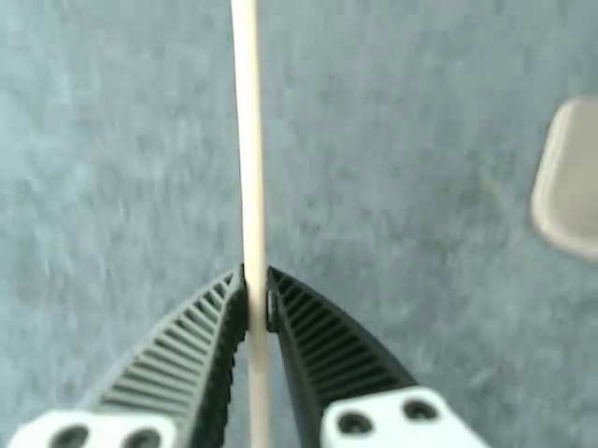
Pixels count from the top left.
**Question:** Checking: how far is the chopstick at pixel (247, 140) from the surface at (1, 164)? No need to be exact.
**Answer:** 13 cm

**Question:** Report the depth value at the chopstick at pixel (247, 140). No need to be exact.
**Answer:** 11 cm

**Question:** What depth does the camera see the surface at (486, 424) at? No need to be exact.
**Answer:** 16 cm

**Question:** Is the surface at (1, 164) in excess of 32 cm from the lens? (Y/N)
**Answer:** N

